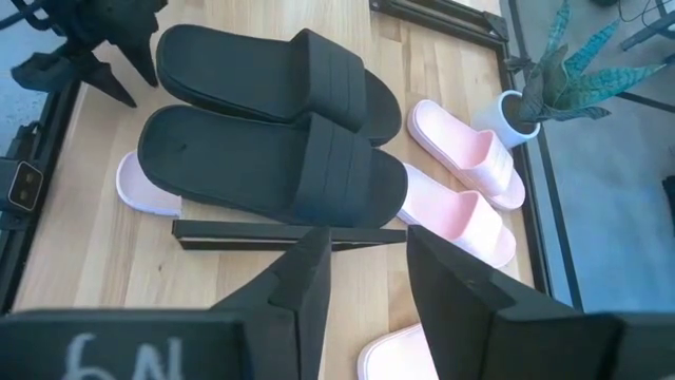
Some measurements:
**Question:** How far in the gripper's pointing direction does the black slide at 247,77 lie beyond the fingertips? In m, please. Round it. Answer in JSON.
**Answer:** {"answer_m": 0.23}

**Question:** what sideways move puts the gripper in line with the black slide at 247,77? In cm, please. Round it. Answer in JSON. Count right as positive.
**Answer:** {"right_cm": -9}

